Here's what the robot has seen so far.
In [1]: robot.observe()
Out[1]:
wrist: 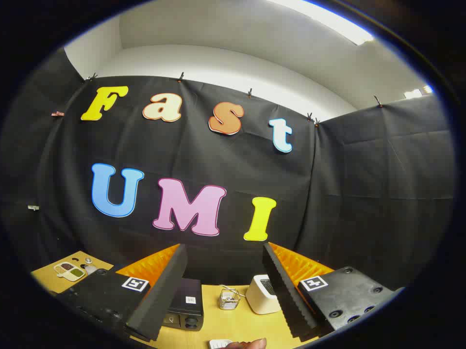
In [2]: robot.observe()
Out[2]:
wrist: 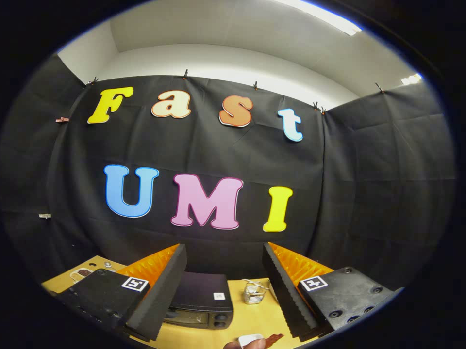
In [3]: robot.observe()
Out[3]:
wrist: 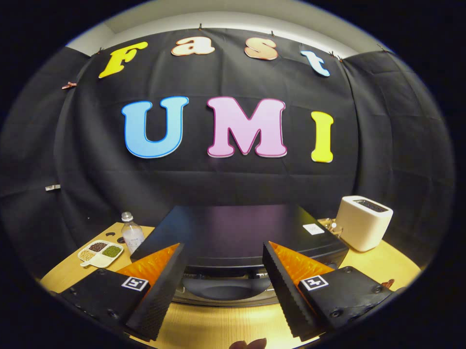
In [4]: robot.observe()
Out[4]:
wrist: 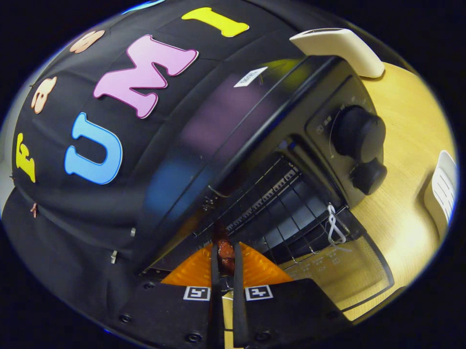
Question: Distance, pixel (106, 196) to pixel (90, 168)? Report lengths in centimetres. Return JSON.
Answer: {"value_cm": 17.5}

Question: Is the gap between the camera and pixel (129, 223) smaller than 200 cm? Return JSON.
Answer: {"value": true}

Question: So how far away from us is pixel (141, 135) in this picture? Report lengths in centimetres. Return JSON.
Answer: {"value_cm": 50.5}

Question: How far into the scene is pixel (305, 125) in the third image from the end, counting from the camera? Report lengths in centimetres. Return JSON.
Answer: {"value_cm": 107.8}

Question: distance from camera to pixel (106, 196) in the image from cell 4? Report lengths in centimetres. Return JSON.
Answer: {"value_cm": 56.5}

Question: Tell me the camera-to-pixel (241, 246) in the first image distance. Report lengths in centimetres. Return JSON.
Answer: {"value_cm": 80.0}

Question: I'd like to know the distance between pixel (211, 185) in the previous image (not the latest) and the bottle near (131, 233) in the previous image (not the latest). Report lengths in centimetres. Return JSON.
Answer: {"value_cm": 41.8}

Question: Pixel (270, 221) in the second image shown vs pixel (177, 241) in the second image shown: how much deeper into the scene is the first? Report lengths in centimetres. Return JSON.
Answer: {"value_cm": 13.3}

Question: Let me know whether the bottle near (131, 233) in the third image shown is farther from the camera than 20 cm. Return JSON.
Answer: {"value": true}

